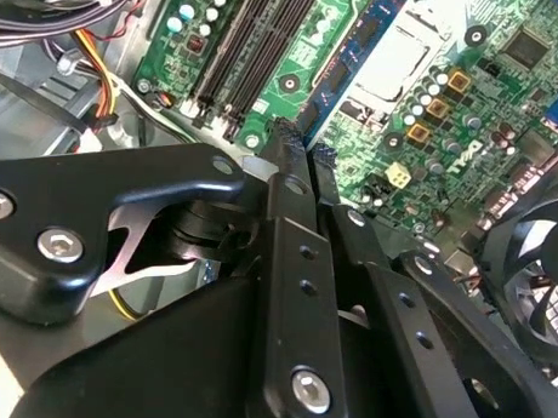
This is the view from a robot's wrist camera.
- Looking at this photo, what's the depth of the spot at 251,76? Reply in plain English.
- The camera is separated from the spot at 251,76 by 26.9 centimetres.
- What depth would a depth sensor at the camera report for the spot at 141,416? Reply in plain English.
- The range from the camera to the spot at 141,416 is 5.8 centimetres.
- Looking at this photo, what's the depth of the spot at 527,360? Reply in plain English.
- Looking through the camera, the spot at 527,360 is about 10.1 centimetres away.
- What's the distance to the spot at 411,343 from the camera position? Reply in plain English.
- The scene depth at the spot at 411,343 is 8.2 centimetres.
